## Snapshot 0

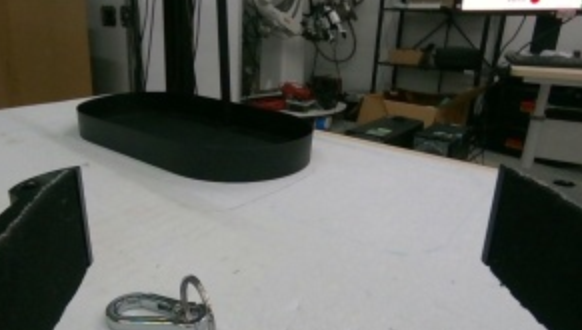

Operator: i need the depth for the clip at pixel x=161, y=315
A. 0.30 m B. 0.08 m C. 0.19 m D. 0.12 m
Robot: C.
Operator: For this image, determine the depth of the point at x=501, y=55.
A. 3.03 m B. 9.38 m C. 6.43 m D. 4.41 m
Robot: A.
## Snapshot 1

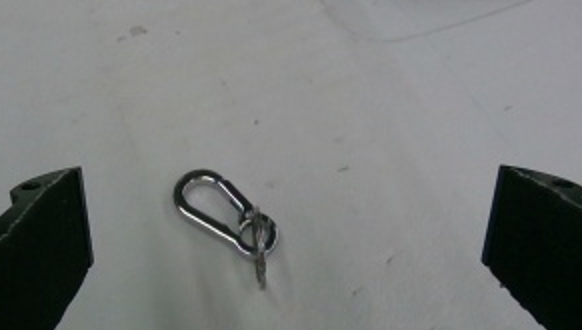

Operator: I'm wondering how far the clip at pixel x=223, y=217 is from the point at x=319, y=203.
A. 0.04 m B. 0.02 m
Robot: A.
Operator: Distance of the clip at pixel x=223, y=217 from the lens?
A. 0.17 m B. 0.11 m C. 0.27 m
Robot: A.
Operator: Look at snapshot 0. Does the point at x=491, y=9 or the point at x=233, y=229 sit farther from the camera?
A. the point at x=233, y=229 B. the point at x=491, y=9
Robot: B.
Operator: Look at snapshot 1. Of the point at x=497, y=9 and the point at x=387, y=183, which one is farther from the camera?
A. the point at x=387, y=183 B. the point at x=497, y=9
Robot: B.
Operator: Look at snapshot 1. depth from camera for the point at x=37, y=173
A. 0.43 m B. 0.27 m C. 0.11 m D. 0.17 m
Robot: D.
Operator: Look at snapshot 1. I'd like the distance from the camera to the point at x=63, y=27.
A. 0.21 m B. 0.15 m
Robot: A.
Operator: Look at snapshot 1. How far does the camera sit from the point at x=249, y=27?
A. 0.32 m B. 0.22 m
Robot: B.
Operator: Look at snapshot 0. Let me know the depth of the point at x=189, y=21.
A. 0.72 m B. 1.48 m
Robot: B.
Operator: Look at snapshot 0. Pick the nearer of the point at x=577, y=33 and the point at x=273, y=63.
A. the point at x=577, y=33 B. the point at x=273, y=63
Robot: A.
